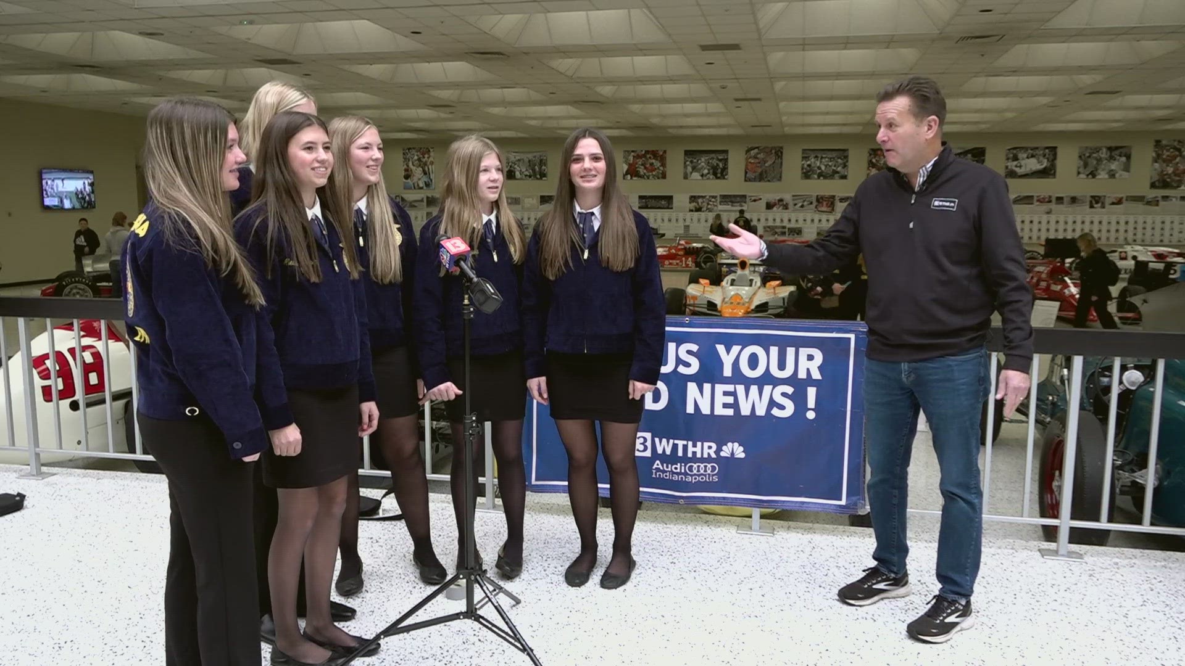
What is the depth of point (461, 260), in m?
2.57
